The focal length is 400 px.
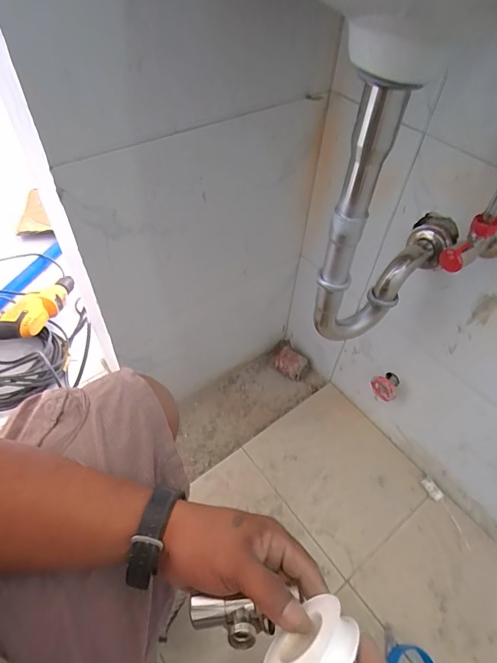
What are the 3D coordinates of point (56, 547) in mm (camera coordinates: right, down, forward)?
(-145, 162, 299)

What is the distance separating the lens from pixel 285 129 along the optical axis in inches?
21.49

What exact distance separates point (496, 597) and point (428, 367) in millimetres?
401

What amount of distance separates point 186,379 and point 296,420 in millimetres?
256

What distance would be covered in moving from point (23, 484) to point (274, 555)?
0.201m

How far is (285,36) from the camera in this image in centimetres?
41.0

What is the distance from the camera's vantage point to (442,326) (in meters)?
0.604

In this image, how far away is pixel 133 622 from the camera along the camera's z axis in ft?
1.140

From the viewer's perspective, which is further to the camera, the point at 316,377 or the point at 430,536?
the point at 316,377

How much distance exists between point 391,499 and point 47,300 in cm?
85.2

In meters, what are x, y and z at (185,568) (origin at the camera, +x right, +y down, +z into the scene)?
(-0.047, 0.178, 0.298)

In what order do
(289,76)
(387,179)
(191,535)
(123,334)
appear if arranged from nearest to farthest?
(191,535)
(289,76)
(387,179)
(123,334)

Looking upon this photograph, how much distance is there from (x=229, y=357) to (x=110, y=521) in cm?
61.8

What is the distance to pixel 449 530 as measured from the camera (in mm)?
745

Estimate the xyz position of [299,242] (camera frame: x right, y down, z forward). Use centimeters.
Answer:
(10.1, -17.6, 79.0)

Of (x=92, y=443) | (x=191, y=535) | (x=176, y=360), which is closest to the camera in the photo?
(x=191, y=535)

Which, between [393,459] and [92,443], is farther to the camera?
[393,459]

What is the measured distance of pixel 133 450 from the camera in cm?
38.6

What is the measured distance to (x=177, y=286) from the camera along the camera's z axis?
66.1cm

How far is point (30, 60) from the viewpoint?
0.393m

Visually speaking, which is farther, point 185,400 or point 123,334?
point 185,400

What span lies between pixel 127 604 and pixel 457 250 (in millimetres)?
488

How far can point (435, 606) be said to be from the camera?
66.3 cm
